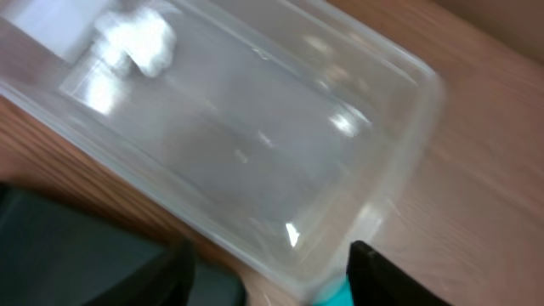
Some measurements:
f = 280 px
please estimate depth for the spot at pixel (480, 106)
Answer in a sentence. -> It's 12.0 in away.
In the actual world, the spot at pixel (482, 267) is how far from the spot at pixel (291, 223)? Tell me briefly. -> ~7.7 in
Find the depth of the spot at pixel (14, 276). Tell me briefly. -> Depth: 10.2 in.
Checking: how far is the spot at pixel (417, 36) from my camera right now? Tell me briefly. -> Somewhere near 12.5 in.
